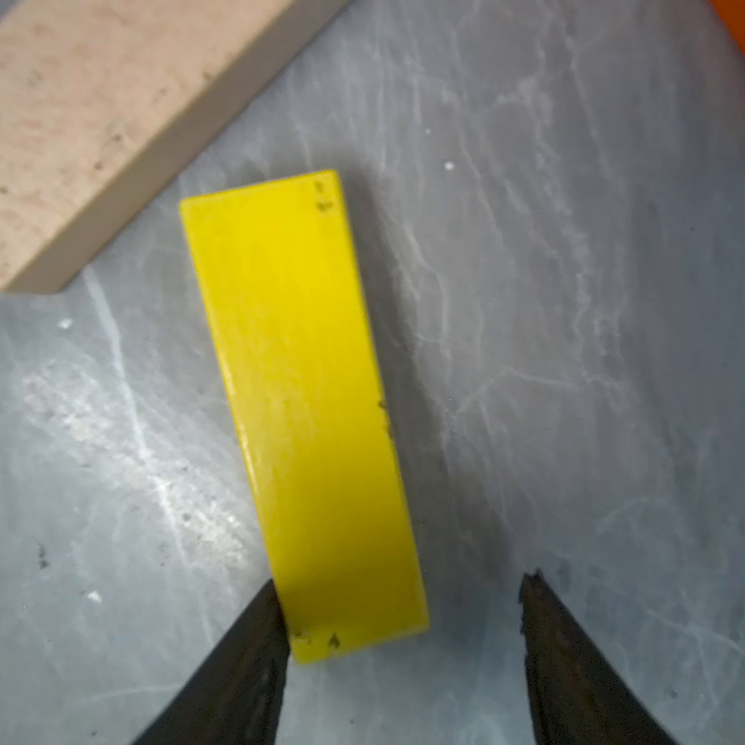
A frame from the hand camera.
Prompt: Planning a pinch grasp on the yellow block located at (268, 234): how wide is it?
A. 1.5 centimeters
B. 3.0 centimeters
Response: B

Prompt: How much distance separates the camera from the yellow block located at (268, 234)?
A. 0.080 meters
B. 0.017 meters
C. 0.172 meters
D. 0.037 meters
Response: A

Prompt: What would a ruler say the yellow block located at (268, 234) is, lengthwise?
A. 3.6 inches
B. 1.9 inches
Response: A

